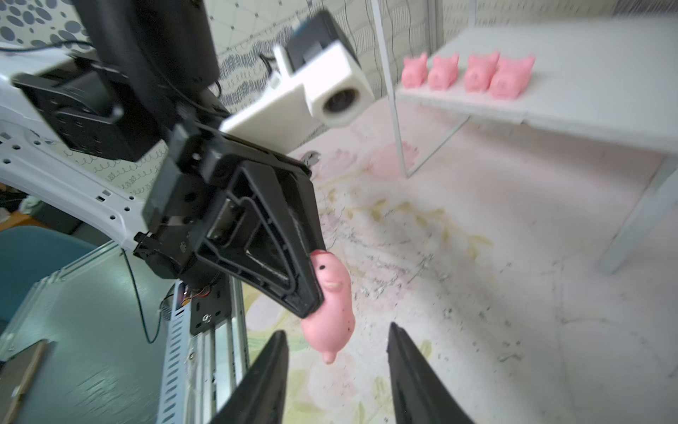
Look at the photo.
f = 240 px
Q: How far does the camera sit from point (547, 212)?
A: 33 centimeters
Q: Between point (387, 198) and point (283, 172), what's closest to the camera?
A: point (283, 172)
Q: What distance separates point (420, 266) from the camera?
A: 34 centimeters
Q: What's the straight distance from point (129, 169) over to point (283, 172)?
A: 64 centimeters
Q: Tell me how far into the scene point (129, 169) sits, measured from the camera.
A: 58 centimeters
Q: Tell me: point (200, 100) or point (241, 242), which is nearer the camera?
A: point (241, 242)
